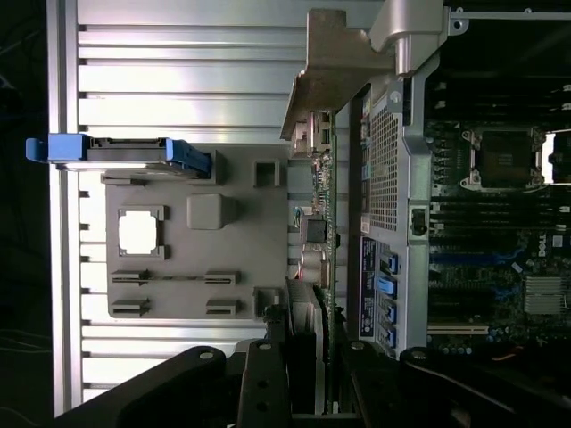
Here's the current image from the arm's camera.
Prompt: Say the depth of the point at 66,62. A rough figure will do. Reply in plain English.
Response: I'd say 42 cm.

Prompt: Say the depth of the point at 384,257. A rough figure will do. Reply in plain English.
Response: I'd say 37 cm.

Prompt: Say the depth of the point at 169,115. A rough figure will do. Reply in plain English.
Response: I'd say 42 cm.

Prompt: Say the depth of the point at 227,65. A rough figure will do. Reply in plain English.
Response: I'd say 42 cm.

